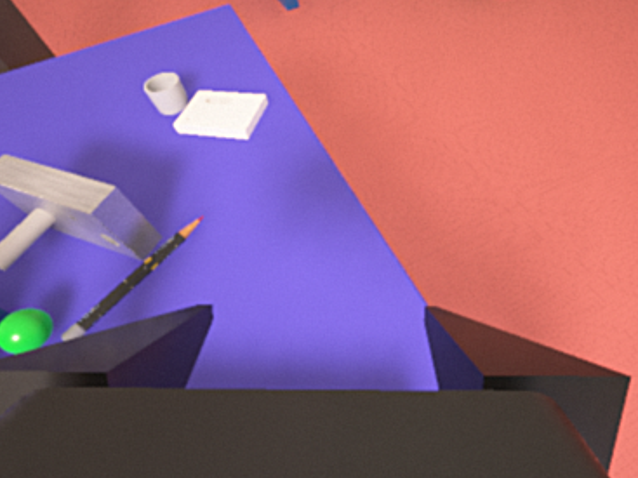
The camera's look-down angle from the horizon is 56 deg.
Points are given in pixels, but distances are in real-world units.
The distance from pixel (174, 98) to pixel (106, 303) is 21 cm.
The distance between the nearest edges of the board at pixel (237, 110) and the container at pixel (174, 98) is 1 cm.
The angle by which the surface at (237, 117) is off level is 0 deg.
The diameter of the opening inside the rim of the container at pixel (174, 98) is 3 cm.
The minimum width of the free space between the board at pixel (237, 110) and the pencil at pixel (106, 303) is 9 cm.
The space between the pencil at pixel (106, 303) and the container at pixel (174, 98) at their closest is 15 cm.
